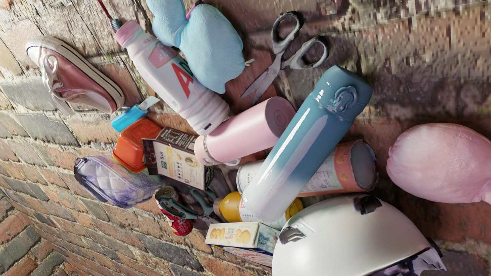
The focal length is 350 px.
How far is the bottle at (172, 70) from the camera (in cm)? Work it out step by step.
Opposite edges: (121, 26), (218, 126)
True size across the line of sight: about 21.2 cm
Apparent size = sqrt((218 - 121)^2 + (126 - 26)^2) = 139 px
Distance = focal length * true size / apparent size = 350 * 21.2 / 139 = 53.4 cm
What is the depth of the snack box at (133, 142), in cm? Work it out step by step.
Opposite edges: (146, 117), (125, 168)
True size across the line of sight: about 11.1 cm
Apparent size = sqrt((146 - 125)^2 + (168 - 117)^2) = 55 px
Distance = focal length * true size / apparent size = 350 * 11.1 / 55 = 70.6 cm
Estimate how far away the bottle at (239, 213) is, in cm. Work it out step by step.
Opposite edges: (214, 201), (300, 210)
True size across the line of sight: about 16.2 cm
Apparent size = sqrt((300 - 214)^2 + (210 - 201)^2) = 86 px
Distance = focal length * true size / apparent size = 350 * 16.2 / 86 = 65.9 cm
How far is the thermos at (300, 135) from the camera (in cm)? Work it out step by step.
Opposite edges: (355, 74), (256, 217)
True size across the line of sight: about 21.7 cm
Apparent size = sqrt((355 - 256)^2 + (217 - 74)^2) = 174 px
Distance = focal length * true size / apparent size = 350 * 21.7 / 174 = 43.6 cm
